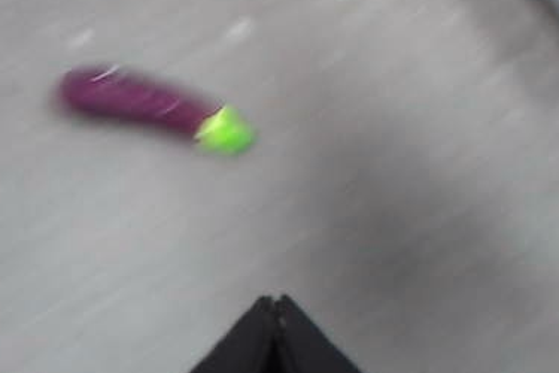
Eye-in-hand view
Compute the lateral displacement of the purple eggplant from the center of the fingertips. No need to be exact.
left 13 cm
